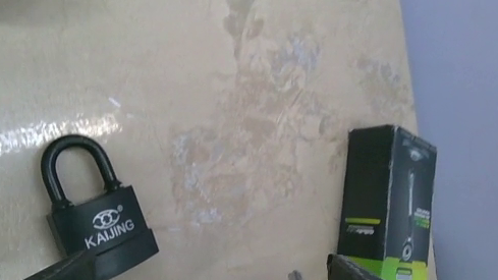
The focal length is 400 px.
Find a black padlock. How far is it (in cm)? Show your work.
Pixel: (106, 226)
Edge pixels: (59, 137), (120, 273)
Apparent size = √((120 - 59)² + (273 - 137)²) = 149 px
Actual size ≈ 8.8 cm
Depth = focal length · actual size / apparent size = 400 · 8.8 / 149 = 23.6 cm
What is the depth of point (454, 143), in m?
0.560
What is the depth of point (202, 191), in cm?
31.2
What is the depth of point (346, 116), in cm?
43.5
